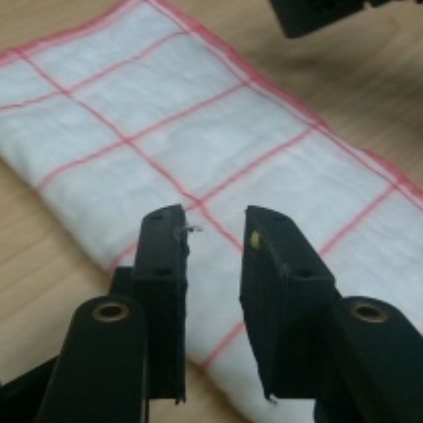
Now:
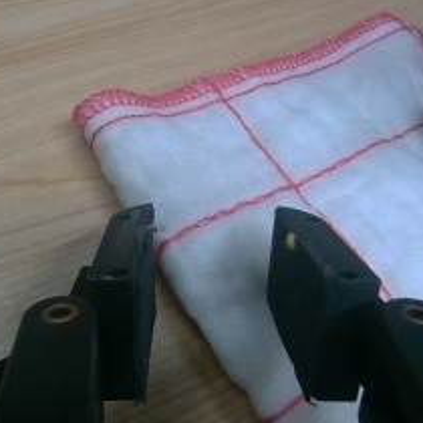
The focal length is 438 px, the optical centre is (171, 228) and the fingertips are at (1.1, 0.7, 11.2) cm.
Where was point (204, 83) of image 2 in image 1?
[13, 51]
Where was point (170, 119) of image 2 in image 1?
out of view
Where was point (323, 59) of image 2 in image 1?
[94, 27]
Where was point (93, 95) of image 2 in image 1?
out of view
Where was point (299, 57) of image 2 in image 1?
[78, 29]
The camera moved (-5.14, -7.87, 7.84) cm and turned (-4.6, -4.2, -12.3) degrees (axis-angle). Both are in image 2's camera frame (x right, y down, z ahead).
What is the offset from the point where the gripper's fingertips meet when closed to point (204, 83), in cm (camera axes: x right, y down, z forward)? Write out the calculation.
In image 1: (13, 51)
Lens distortion: small
Corrected for the turn = (13, 51) rotated by (4.6, 4.2, 12.3) degrees = (88, -14)
Shift in x = 88 − 204 = -116 px
Pixels from centre = 88 − 171 = -83 px
Depth = (focal length × move right − pixels from centre × move ahead) / shift = (438 × (-5.14) − (-83) × 7.84) / (-116) = (-2251.32 − (-650.72)) / (-116) = -1600.6 / (-116) = 13.8 cm
Right of the camera = (x − centre x) × depth / focal length = (204 − 171) × 13.8 / 438 = 1.0 cm
Down from the camera = (y − centre y) × depth / focal length = (83 − 228) × 13.8 / 438 = -4.6 cm
Offset = (right, down, depth) − fingertips = (1.0, -4.6, 13.8) − (1.1, 0.7, 11.2) = (-0.1, -5.3, 2.6) cm
Between the fingers? no
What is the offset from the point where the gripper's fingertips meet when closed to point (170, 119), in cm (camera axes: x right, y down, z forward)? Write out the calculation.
In image 1: out of view, so can't triangulate
Estimated depth ≈ 11.7 cm
Right of the camera = (x − centre x) × depth / focal length = (170 − 171) × 11.7 / 438 = 0.0 cm
Down from the camera = (y − centre y) × depth / focal length = (119 − 228) × 11.7 / 438 = -2.9 cm
Offset = (right, down, depth) − fingertips = (0.0, -2.9, 11.7) − (1.1, 0.7, 11.2) = (-1.1, -3.6, 0.5) cm
Between the fingers? no
